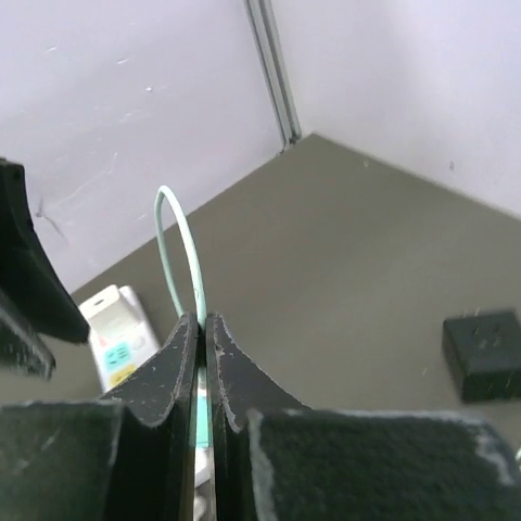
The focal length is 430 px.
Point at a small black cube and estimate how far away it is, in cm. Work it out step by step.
Location: (493, 360)
Endpoints: (486, 313), (498, 399)
Span in the image = √((498 − 486)² + (399 − 313)²) = 87 px
Actual span ≈ 7.7 cm
Distance = focal length × actual span ÷ span in the image = 430 × 7.7 ÷ 87 = 38.1 cm
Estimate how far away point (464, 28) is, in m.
0.441
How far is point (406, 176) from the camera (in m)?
0.625
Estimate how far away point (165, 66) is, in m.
0.667
